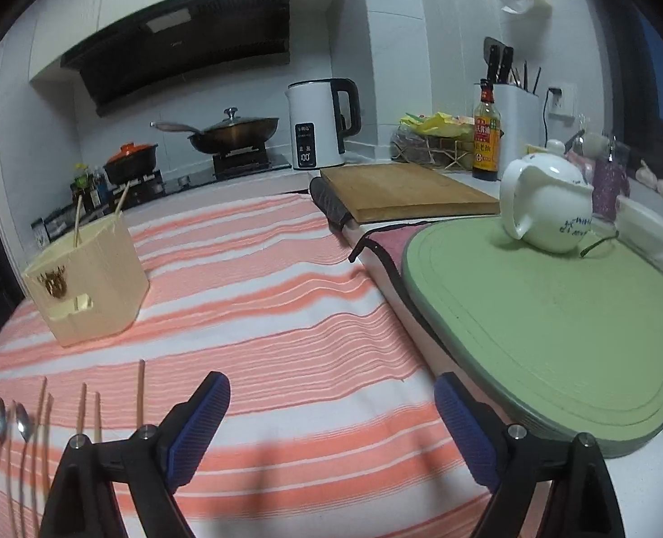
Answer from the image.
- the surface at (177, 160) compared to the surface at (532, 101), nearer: The surface at (532, 101)
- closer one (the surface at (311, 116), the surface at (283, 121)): The surface at (311, 116)
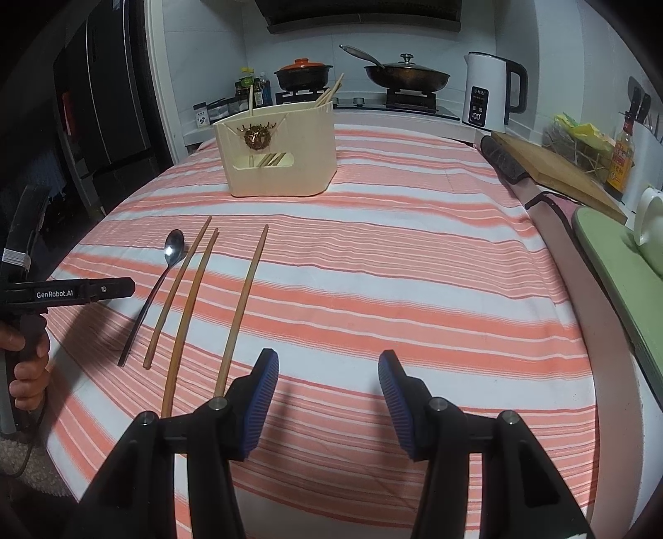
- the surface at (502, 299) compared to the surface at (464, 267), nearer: The surface at (502, 299)
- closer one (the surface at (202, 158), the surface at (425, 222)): The surface at (425, 222)
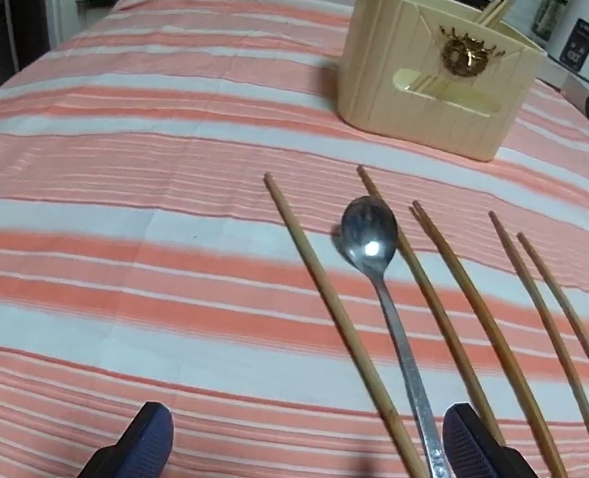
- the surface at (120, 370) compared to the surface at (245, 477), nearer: The surface at (245, 477)
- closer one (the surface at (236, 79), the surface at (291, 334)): The surface at (291, 334)
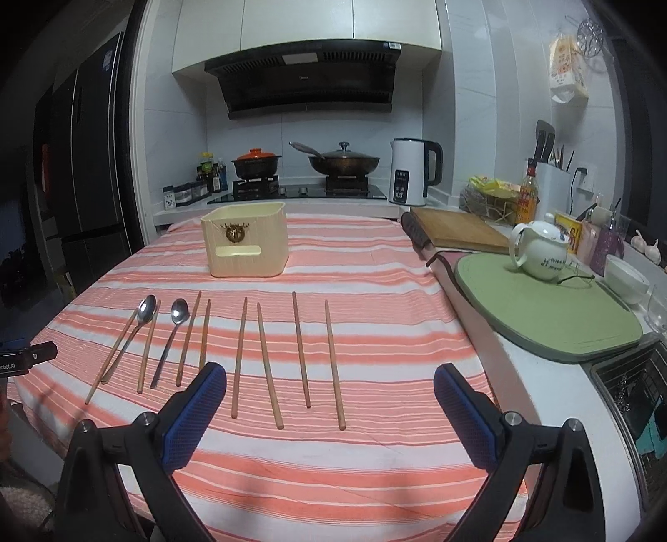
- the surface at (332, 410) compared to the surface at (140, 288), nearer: The surface at (332, 410)
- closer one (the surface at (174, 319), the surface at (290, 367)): The surface at (290, 367)
